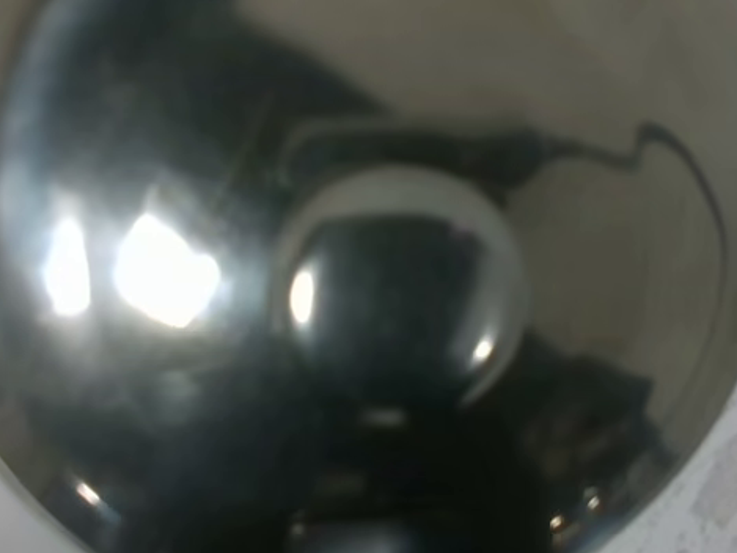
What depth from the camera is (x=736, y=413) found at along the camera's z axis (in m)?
0.29

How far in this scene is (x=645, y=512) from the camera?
29.0 cm

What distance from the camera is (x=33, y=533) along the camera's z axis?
0.28 metres

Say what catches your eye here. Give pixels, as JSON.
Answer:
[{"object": "teapot", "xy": [137, 245]}]

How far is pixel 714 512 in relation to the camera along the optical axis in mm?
292

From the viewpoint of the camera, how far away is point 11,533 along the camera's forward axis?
0.28 metres
